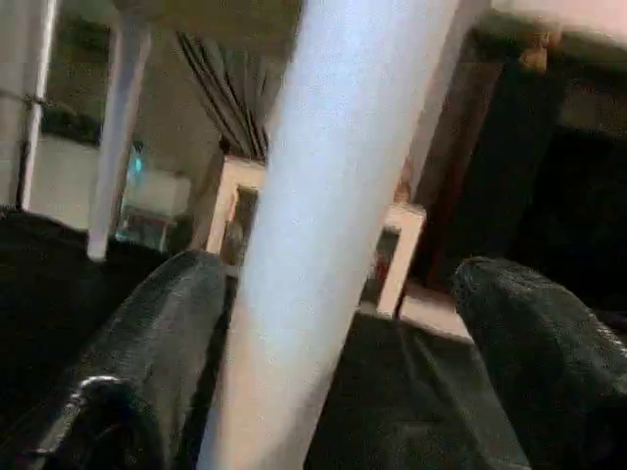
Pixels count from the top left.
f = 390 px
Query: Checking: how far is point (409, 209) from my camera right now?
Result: Along the camera's viewing axis, point (409, 209) is 119.6 cm out.
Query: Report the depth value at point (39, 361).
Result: The depth of point (39, 361) is 35.4 cm.
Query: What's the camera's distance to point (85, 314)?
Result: The distance from the camera to point (85, 314) is 45.6 cm.
